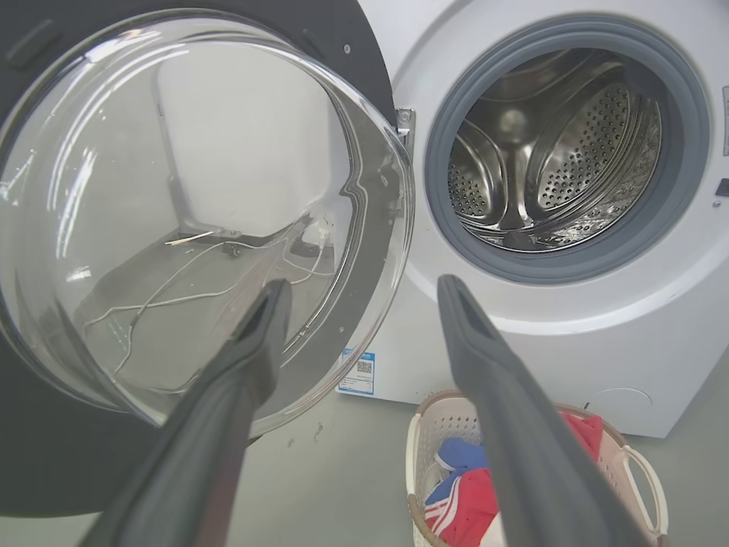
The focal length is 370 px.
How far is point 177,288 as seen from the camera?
0.900ft

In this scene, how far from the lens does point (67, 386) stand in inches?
9.18

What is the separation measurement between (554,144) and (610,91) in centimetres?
14.7

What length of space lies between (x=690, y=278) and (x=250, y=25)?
1.975 feet

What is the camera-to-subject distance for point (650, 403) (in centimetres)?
60.0

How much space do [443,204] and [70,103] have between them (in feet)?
1.372

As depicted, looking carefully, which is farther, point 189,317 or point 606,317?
point 606,317

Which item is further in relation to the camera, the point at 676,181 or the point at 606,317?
the point at 606,317

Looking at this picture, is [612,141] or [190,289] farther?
[612,141]

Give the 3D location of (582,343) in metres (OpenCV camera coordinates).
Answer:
(0.335, 0.108, 0.560)

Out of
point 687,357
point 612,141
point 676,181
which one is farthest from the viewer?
point 612,141

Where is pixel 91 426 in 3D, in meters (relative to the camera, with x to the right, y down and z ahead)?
(-0.185, 0.104, 0.255)

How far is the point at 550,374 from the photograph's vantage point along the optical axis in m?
0.603

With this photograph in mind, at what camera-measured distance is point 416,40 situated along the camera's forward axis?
41.0cm

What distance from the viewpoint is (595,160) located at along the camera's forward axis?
0.803 metres

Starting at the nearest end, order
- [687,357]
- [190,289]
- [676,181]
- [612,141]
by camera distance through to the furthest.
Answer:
1. [190,289]
2. [676,181]
3. [687,357]
4. [612,141]

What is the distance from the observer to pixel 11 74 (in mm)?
176

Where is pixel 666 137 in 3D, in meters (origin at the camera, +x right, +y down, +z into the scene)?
(0.375, -0.170, 0.432)

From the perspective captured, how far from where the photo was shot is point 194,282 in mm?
284

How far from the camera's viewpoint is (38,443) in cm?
23.5

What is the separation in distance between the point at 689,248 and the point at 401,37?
46.6 centimetres

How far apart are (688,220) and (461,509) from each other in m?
0.475

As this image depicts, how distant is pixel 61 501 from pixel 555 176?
0.947 m
